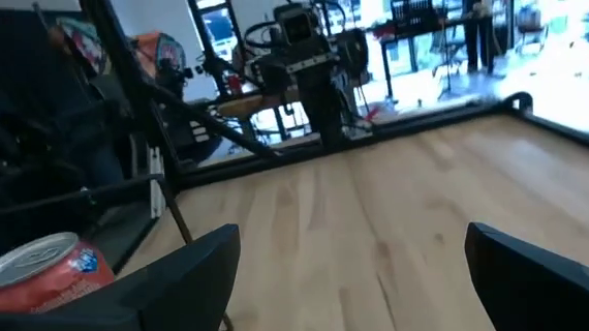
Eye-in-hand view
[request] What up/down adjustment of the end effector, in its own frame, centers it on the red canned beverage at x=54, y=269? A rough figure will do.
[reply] down: 6 cm
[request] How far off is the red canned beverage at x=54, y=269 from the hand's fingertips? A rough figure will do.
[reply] roughly 21 cm
